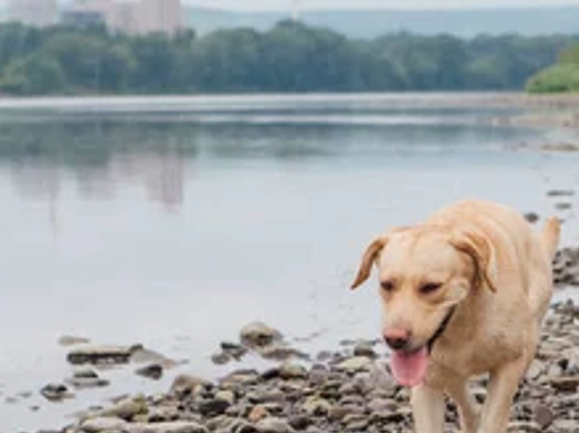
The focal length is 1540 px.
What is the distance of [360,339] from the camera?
12.1 m

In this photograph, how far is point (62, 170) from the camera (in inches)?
1358

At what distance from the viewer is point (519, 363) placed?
6.41 m

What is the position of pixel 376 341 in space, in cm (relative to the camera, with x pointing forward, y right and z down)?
(1188, 67, 97)

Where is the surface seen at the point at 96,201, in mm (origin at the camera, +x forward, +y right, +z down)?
(26366, -3218, -226)

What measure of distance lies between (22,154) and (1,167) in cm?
527

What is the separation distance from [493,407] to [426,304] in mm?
795

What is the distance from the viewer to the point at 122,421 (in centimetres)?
886

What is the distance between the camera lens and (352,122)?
66.0 m

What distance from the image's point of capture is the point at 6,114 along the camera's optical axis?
258 ft

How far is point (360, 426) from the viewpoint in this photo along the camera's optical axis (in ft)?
28.0

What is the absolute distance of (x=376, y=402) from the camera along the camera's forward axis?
29.6 feet

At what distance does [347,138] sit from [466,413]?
4258 cm

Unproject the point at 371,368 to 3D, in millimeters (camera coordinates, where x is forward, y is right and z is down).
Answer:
(10093, 536, 997)

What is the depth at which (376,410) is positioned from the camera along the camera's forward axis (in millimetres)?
8843

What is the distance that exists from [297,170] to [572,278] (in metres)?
19.8
